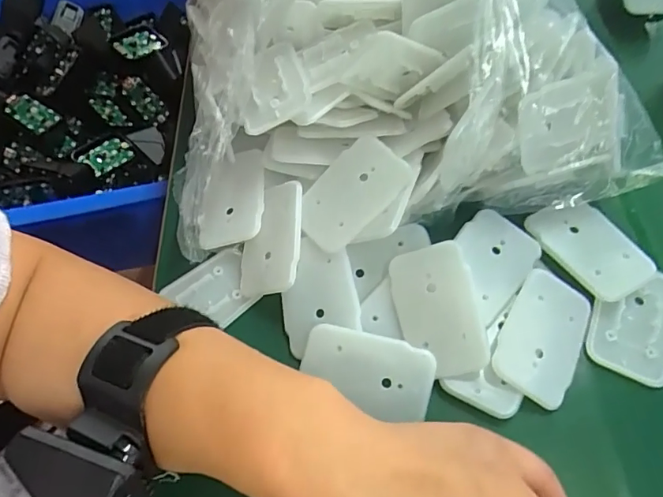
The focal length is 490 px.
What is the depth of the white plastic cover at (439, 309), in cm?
26.3
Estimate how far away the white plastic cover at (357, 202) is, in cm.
28.0
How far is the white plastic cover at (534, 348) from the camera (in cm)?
25.8
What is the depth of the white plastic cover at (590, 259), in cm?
28.0
